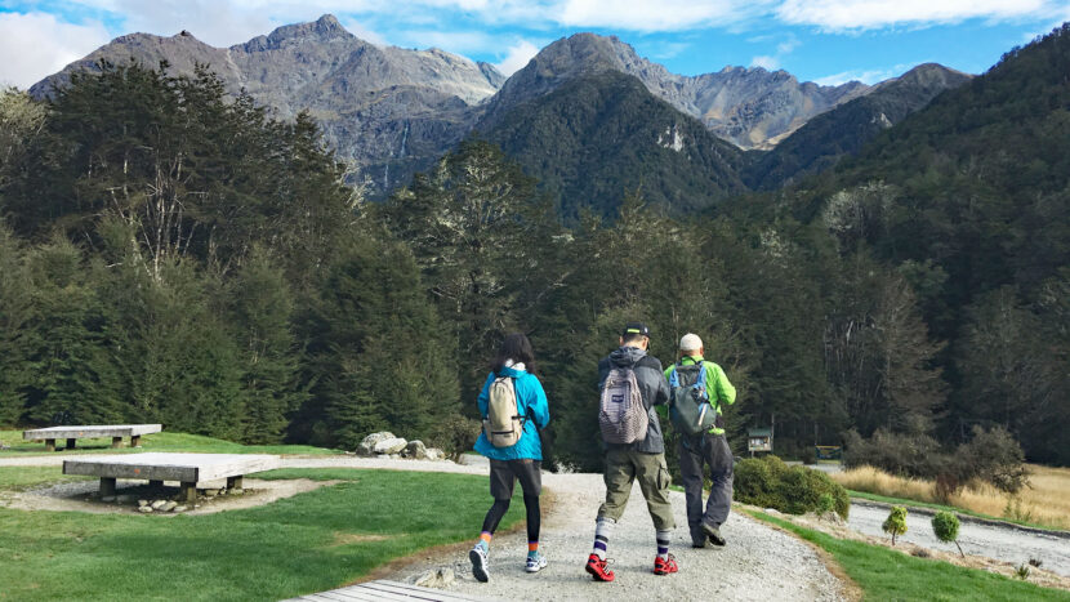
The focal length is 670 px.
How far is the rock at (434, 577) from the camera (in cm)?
601.6
